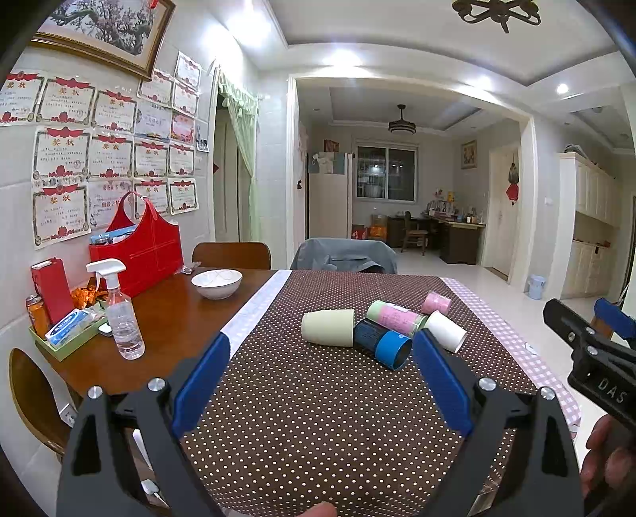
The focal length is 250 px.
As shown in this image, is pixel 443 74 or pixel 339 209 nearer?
pixel 443 74

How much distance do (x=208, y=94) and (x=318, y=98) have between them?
2.351 metres

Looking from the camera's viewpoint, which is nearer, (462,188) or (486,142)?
(486,142)

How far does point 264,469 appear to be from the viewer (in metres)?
0.216

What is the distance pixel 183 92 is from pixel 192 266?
3.486ft

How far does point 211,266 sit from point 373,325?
37.30 inches

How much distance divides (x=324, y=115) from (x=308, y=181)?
1.320m

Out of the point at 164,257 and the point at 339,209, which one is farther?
the point at 339,209

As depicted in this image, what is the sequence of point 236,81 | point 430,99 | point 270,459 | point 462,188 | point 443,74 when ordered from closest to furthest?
point 270,459 → point 236,81 → point 443,74 → point 430,99 → point 462,188

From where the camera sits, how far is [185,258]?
132.4 centimetres

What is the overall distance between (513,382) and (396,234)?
15.108 ft

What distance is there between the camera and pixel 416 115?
140.46 inches

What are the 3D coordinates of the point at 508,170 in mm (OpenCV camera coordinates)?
(3046, -1548, 2833)

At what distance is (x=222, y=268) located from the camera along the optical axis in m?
1.142

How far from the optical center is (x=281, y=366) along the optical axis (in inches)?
16.86

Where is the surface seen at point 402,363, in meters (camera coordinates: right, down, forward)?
(0.161, 0.187, 0.429)

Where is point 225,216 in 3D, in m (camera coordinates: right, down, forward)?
(-0.987, -0.522, 2.405)

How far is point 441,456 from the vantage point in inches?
8.65

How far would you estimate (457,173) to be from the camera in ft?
14.269

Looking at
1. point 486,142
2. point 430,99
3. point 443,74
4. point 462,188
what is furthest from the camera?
point 462,188

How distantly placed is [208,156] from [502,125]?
13.439 feet

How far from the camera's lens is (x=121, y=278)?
62.8 centimetres

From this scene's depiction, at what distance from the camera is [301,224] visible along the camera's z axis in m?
3.409
